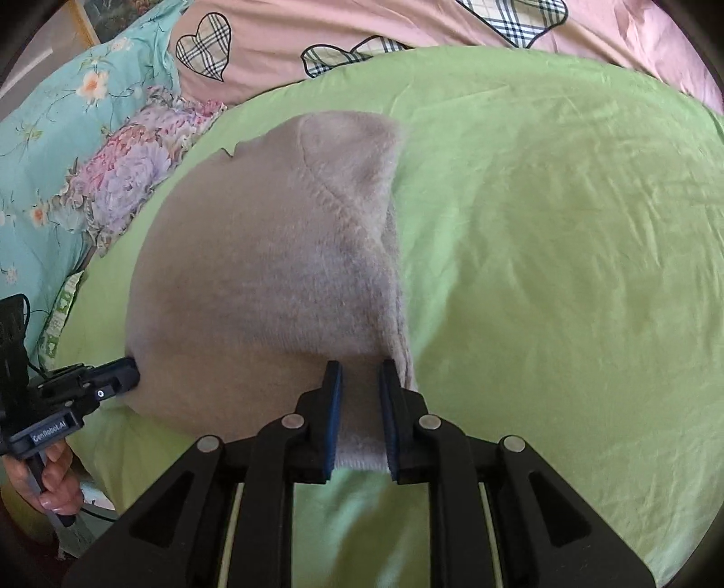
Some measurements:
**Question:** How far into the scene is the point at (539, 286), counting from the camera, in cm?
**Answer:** The estimated depth of the point at (539, 286) from the camera is 12.7 centimeters.

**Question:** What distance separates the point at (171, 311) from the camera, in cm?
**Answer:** The estimated depth of the point at (171, 311) from the camera is 14.6 centimeters.

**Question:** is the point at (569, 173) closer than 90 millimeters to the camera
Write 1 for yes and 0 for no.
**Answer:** 0

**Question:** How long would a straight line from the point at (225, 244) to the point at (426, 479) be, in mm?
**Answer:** Going straight from the point at (225, 244) to the point at (426, 479) covers 149 millimeters.

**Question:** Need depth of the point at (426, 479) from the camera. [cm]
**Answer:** The point at (426, 479) appears at a camera distance of 6.6 centimeters.

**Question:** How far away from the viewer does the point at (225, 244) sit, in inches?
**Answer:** The depth of the point at (225, 244) is 5.7 inches.

